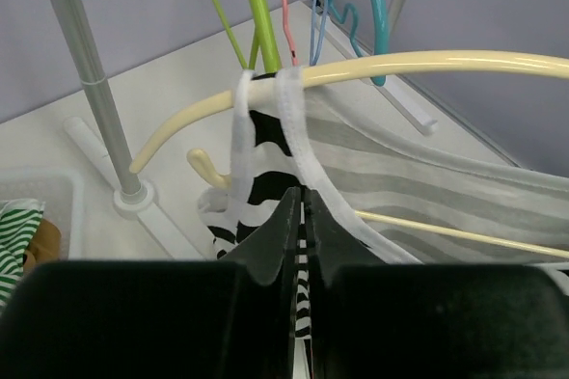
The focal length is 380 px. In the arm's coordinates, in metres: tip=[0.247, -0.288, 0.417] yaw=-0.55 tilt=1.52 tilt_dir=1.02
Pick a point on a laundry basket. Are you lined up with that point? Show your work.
Laundry basket: pixel (59, 186)
Where the gripper would land if lowered straight down: (257, 359)
Gap right in the image ≈ -0.268 m
Gap up in the image ≈ 0.169 m
Image right, in the arm's axes = (cos(yaw), sin(yaw)) = (cos(-0.55), sin(-0.55)) = (0.853, -0.523)
Image up, in the arm's axes = (-sin(yaw), cos(yaw)) = (0.523, 0.853)
Move = gap right * image right + gap up * image up = -0.268 * (0.853, -0.523) + 0.169 * (0.523, 0.853) = (-0.140, 0.284) m
Target = tip + move = (0.247, -0.288) + (-0.140, 0.284) = (0.107, -0.004) m
Distance to move = sqrt((-0.140)^2 + 0.284^2) = 0.317 m
Lined up (within 0.02 m)? 0.317 >= 0.02, so no
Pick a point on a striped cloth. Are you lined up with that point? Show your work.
Striped cloth: pixel (22, 214)
Where the gripper would land if lowered straight down: (257, 359)
Gap right in the image ≈ -0.286 m
Gap up in the image ≈ 0.122 m
Image right, in the arm's axes = (cos(yaw), sin(yaw)) = (cos(-0.55), sin(-0.55)) = (0.853, -0.523)
Image up, in the arm's axes = (-sin(yaw), cos(yaw)) = (0.523, 0.853)
Move = gap right * image right + gap up * image up = -0.286 * (0.853, -0.523) + 0.122 * (0.523, 0.853) = (-0.180, 0.254) m
Target = tip + move = (0.247, -0.288) + (-0.180, 0.254) = (0.067, -0.034) m
Distance to move = sqrt((-0.180)^2 + 0.254^2) = 0.311 m
Lined up (within 0.02 m)? 0.311 >= 0.02, so no
